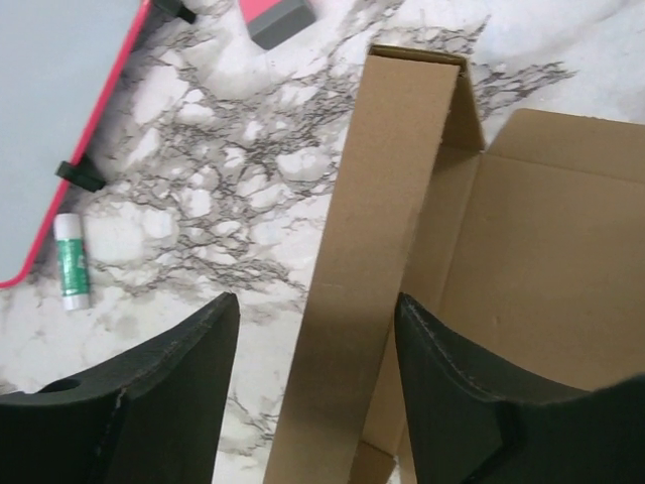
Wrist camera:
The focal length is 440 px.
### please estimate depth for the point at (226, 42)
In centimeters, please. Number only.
32.3

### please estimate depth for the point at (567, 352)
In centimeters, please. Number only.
22.8

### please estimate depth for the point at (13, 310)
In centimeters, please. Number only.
43.0

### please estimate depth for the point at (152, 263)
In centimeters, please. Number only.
35.4

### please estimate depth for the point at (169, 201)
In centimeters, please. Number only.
34.6

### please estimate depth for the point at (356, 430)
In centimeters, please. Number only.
13.8

